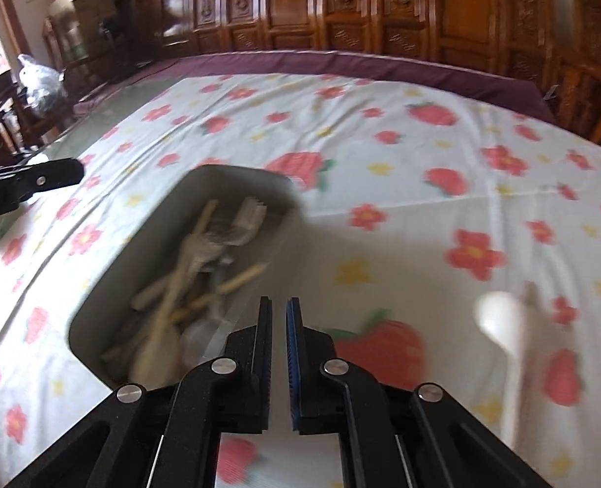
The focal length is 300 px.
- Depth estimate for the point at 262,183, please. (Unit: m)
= 0.266
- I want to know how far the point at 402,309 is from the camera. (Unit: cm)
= 22.0
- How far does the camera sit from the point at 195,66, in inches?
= 43.9
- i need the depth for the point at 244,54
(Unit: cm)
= 110.7
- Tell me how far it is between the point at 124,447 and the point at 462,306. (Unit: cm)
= 23.7
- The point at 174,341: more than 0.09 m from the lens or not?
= Yes.
